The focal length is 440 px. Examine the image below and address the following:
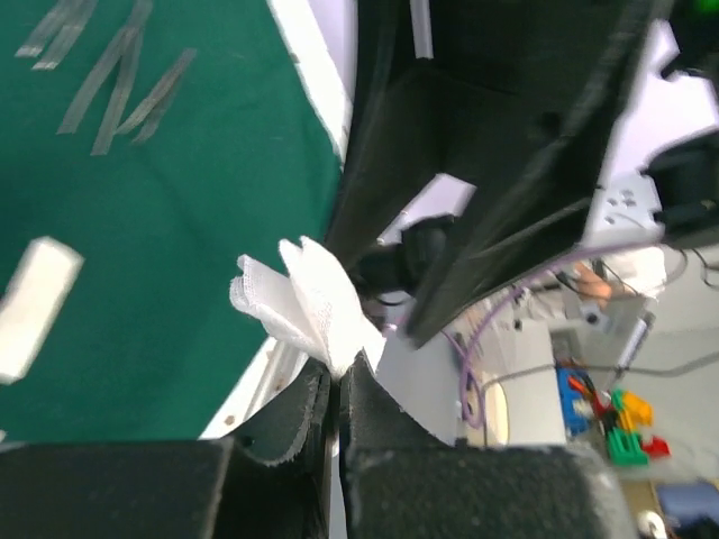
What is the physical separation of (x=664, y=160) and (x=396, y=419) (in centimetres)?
44.3

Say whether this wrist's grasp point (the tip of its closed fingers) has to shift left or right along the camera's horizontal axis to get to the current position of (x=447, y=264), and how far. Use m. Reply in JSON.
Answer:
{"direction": "right", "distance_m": 0.033}

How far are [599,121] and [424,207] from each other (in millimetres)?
715

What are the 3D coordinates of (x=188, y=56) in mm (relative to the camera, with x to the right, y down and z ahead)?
(-146, -177, 355)

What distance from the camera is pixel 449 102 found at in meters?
0.17

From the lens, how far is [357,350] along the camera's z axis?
13.1 cm

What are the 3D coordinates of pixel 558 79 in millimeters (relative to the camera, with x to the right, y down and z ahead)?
(49, -50, 112)

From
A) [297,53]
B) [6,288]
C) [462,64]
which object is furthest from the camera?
[297,53]

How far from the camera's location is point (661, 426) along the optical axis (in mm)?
2707

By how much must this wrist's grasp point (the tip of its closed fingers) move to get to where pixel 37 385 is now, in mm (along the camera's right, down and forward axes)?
(-153, 31, 64)

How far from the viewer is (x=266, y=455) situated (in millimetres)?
62

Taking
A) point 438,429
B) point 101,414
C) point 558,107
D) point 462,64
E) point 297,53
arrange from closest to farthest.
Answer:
1. point 558,107
2. point 462,64
3. point 101,414
4. point 297,53
5. point 438,429

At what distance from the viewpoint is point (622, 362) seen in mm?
741

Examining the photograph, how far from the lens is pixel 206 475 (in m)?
0.03

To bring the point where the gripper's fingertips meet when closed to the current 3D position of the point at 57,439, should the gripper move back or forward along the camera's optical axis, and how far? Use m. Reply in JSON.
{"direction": "forward", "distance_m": 0.067}

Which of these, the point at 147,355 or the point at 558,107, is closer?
the point at 558,107

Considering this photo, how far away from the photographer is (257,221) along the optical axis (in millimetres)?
402

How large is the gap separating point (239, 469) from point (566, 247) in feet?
0.49

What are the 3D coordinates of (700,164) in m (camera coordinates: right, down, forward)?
(0.299, -0.097, 0.388)

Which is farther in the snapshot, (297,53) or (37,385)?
(297,53)

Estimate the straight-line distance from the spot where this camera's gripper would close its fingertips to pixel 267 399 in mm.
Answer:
253

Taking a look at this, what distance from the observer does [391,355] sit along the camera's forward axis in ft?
2.10

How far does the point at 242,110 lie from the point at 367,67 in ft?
0.98

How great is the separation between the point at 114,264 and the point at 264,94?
26.7cm

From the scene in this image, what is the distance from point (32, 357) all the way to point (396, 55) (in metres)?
0.22

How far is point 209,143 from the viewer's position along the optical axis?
0.36 meters

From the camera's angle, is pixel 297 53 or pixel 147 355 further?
pixel 297 53
